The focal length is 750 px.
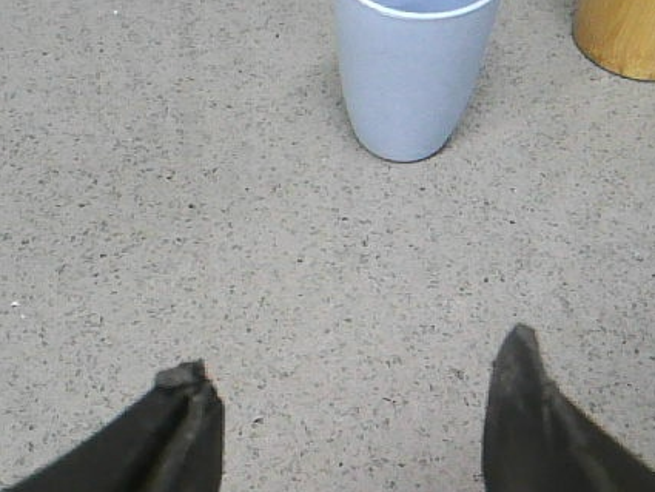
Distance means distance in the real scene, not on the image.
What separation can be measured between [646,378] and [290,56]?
26.8 cm

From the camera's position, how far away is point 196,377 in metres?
0.11

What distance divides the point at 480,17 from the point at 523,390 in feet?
0.80

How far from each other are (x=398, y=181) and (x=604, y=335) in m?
0.13

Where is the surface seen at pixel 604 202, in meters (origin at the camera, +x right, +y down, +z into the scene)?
(0.144, -0.022, 0.387)

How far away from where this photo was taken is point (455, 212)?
0.38 m

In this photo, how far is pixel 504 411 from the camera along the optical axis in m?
0.11

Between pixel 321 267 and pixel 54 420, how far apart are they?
13.3 cm

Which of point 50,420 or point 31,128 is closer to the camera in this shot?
point 50,420

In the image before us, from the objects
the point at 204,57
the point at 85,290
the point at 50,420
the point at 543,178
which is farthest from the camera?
the point at 204,57

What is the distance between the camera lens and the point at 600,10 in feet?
1.41

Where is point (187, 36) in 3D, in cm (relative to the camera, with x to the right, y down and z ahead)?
(-8.4, -12.7, 46.4)

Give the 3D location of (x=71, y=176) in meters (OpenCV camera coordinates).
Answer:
(-0.132, -0.036, 0.400)

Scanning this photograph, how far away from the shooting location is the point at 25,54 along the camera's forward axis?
0.45m

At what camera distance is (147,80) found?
0.44 meters

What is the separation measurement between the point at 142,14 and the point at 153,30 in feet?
0.06

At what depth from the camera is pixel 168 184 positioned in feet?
1.30

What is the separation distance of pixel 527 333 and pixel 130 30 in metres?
0.41

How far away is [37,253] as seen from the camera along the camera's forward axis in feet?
1.22

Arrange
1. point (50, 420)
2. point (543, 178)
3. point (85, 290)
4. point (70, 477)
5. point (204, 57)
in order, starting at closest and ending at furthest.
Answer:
1. point (70, 477)
2. point (50, 420)
3. point (85, 290)
4. point (543, 178)
5. point (204, 57)

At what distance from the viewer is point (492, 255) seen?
36.8 cm

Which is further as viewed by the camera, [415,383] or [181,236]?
[181,236]
